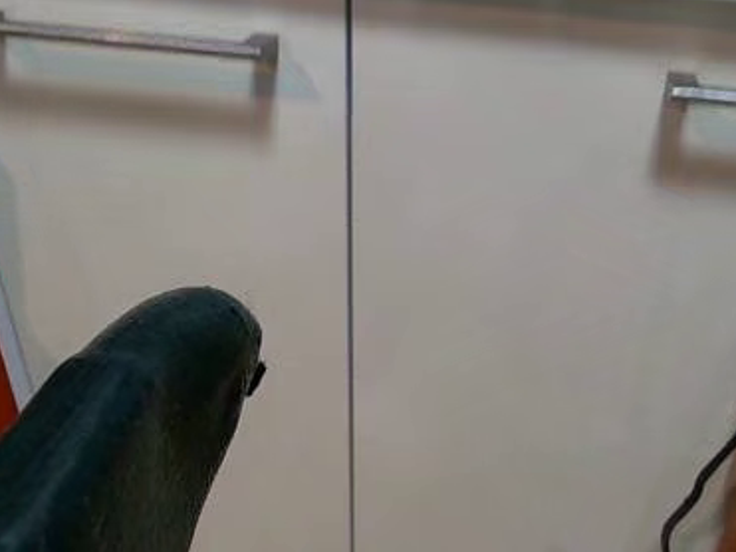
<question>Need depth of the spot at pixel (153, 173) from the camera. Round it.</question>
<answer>approximately 0.55 metres</answer>
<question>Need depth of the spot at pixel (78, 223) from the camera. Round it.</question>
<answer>approximately 0.59 metres</answer>
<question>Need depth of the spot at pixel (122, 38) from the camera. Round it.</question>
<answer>approximately 0.49 metres</answer>
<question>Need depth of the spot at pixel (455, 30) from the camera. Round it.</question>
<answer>approximately 0.45 metres</answer>
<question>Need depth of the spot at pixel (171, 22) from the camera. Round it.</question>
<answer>approximately 0.50 metres</answer>
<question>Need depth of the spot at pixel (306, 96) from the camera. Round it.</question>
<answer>approximately 0.50 metres</answer>
